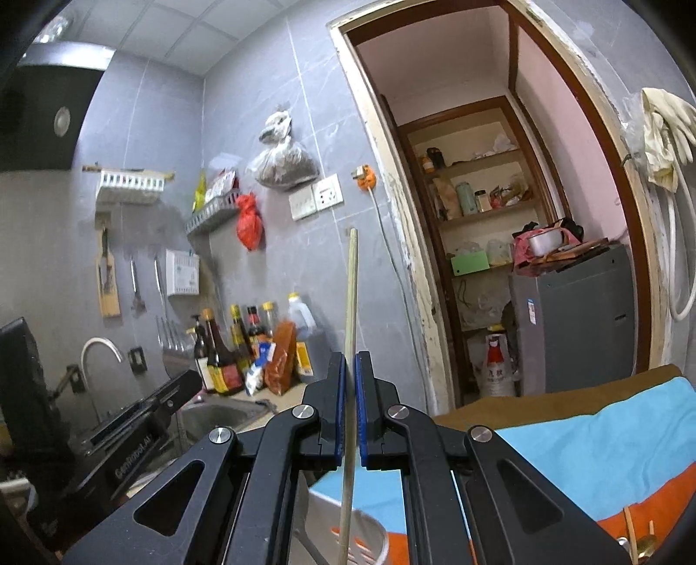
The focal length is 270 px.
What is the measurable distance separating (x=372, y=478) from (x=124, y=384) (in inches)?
31.27

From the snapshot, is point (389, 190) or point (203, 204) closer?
point (389, 190)

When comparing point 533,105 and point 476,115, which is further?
point 476,115

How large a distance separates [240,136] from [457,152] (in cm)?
160.9

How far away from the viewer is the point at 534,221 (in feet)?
5.01

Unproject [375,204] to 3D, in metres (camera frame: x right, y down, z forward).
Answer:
(0.080, -0.224, 0.671)

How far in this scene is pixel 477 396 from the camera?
161.6 centimetres

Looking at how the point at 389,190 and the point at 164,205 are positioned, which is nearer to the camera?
the point at 389,190

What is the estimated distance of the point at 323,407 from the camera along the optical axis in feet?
0.27

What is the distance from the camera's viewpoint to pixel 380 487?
0.766ft

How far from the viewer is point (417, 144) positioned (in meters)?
1.87

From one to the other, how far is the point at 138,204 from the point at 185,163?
0.32 m

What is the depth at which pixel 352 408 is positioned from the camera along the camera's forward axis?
0.10 m

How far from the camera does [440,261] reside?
64.27 inches

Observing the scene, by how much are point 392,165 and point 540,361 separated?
92.5 cm

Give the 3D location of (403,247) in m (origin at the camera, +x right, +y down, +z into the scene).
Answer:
(0.147, -0.107, 0.658)

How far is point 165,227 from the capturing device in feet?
2.71

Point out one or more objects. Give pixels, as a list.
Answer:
- white slotted holder [364, 526]
- pale wooden chopstick [353, 296]
